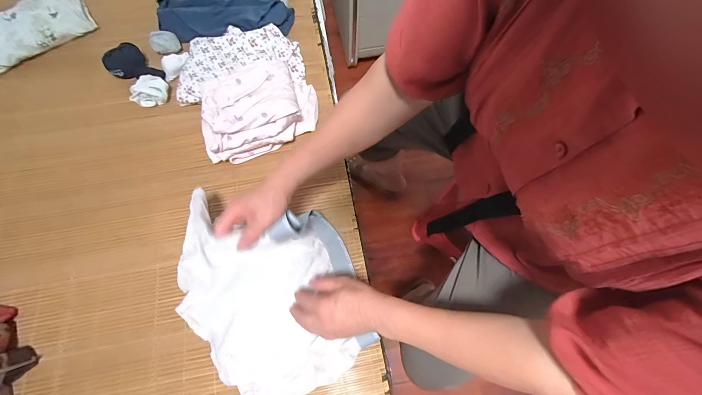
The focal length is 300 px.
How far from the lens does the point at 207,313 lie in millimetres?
498

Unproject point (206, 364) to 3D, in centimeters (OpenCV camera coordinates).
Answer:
(-23.4, 27.0, 48.9)

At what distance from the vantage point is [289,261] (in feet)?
1.753

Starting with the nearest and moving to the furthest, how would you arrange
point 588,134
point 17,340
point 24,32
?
1. point 588,134
2. point 17,340
3. point 24,32

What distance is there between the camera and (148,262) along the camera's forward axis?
0.546 metres

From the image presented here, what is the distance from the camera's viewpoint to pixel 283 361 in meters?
0.466

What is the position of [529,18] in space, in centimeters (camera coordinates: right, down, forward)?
(13.2, -13.3, 22.5)

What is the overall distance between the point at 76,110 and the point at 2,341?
0.463 metres

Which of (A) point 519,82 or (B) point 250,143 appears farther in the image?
(B) point 250,143

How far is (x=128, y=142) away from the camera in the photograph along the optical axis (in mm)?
633

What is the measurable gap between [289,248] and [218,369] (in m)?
0.211

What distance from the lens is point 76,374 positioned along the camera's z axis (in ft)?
1.589

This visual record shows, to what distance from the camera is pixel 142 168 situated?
61.7cm

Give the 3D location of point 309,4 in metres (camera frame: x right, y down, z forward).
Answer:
(-0.107, -0.499, 0.780)

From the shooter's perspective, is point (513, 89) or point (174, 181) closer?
point (513, 89)

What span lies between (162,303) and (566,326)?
582 mm

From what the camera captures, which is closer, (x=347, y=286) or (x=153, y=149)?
(x=347, y=286)

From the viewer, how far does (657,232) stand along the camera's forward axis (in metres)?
0.194

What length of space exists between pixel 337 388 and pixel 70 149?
71.1 cm

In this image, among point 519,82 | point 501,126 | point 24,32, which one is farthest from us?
point 24,32

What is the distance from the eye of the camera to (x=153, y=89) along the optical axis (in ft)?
2.128

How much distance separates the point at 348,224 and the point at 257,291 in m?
0.195

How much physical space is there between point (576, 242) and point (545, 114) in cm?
11.3
